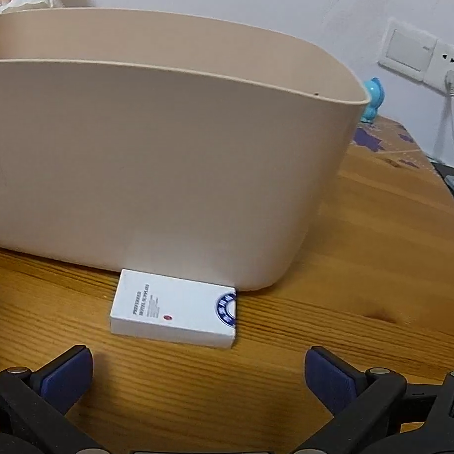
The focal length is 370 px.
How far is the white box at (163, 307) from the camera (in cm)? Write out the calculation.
Real size: about 5.8 cm
Opposite edges: (114, 300), (234, 317)
Size in pixels = sqrt((234 - 114)^2 + (317 - 300)^2) = 121 px
Depth = focal length * real size / size in pixels = 370 * 5.8 / 121 = 17.7 cm
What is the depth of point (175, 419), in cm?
14.7
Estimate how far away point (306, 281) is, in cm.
22.1
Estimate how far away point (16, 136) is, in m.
0.13
